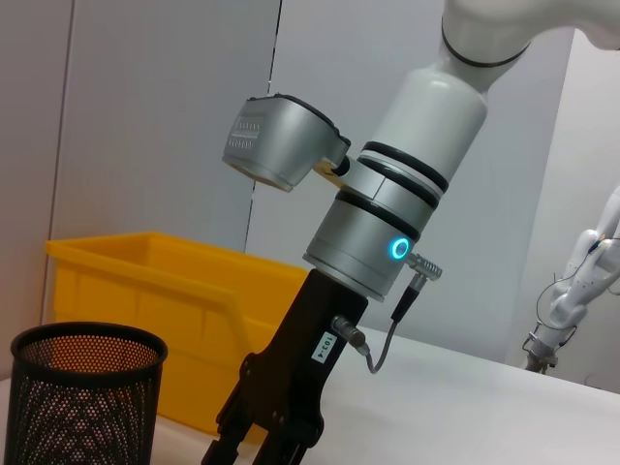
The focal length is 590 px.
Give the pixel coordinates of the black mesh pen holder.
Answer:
(82, 397)

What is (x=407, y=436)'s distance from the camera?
521mm

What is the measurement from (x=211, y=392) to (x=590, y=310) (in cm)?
201.4

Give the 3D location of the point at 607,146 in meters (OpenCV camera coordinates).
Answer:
(1.099, -0.320, 2.155)

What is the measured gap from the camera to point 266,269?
0.57m

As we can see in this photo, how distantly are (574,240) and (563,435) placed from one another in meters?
1.79

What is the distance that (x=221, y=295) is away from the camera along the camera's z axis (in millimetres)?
436

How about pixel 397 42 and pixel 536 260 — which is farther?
pixel 536 260

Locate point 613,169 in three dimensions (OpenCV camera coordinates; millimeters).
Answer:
(1120, -239, 2155)

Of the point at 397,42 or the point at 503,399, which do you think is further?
the point at 397,42

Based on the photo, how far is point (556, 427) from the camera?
59.2cm

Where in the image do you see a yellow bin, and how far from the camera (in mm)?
(175, 281), 453 mm

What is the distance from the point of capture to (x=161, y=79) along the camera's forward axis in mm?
636

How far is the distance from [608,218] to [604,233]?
0.06 meters

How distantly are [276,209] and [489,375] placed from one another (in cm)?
38.1

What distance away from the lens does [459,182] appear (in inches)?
31.60

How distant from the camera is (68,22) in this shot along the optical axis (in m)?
0.51

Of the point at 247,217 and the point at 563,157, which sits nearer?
the point at 247,217

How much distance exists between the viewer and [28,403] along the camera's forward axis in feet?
1.00
